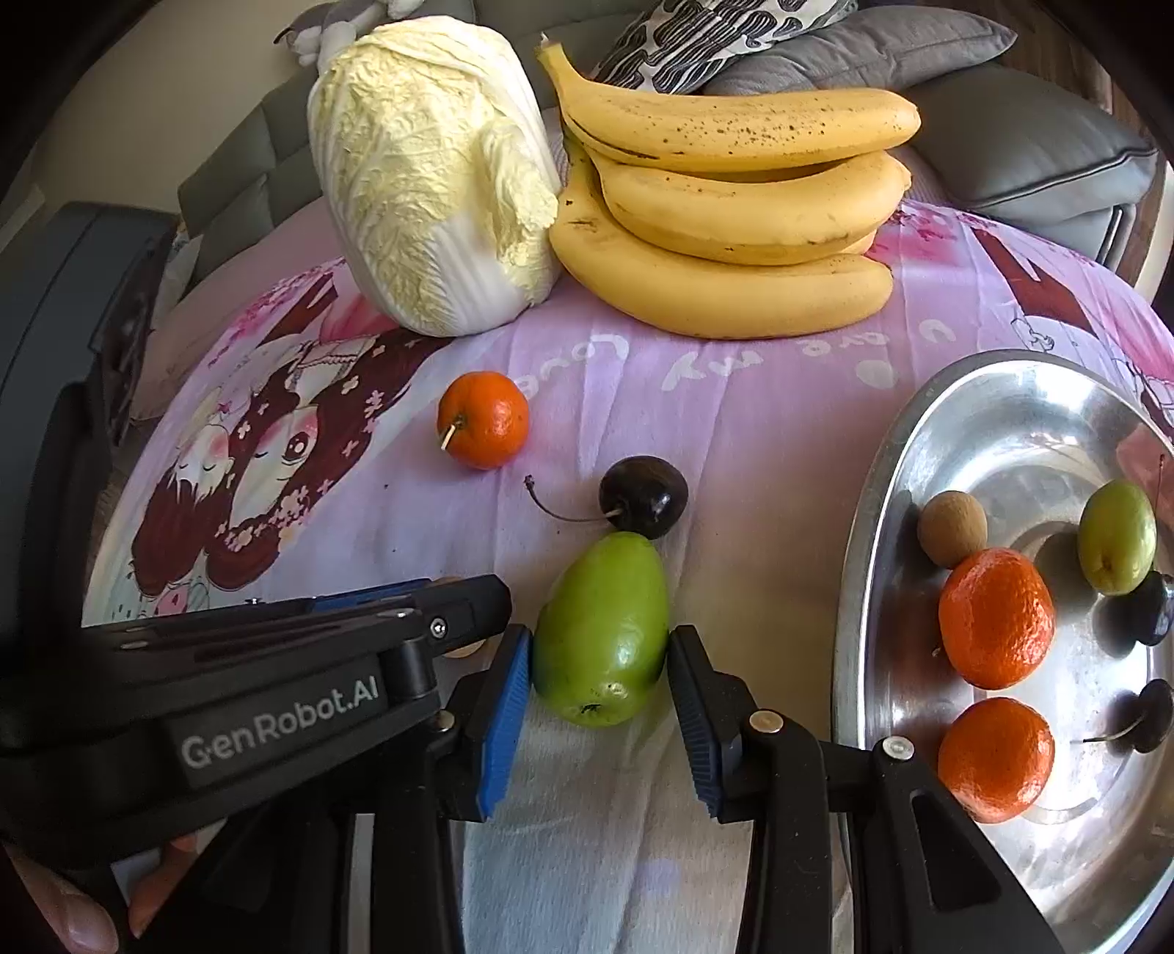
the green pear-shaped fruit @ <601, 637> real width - 34 millimetres.
